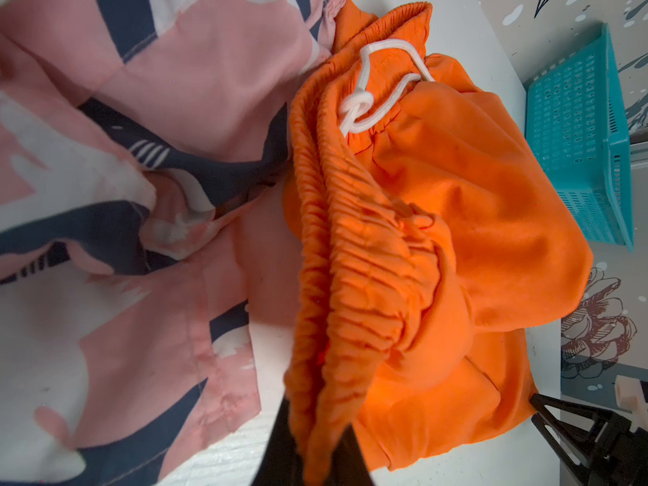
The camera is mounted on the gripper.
<question>between pixel 576,197 and pixel 486,216 which is further from camera</question>
<answer>pixel 576,197</answer>
<question>between pixel 171,209 and pixel 599,397 which is further from camera</question>
<answer>pixel 599,397</answer>
<question>between pixel 601,98 and pixel 466,134 which is further from camera</question>
<answer>pixel 601,98</answer>
<question>What is the direct line distance between pixel 576,197 and pixel 466,134 in cm?</question>
<answer>37</answer>
<question>For this image, determine the depth of pixel 245,84. Answer in cm.</question>
<answer>11</answer>
<question>Measure the straight-line distance from pixel 599,397 to pixel 245,84. Answer in cm.</question>
<answer>82</answer>
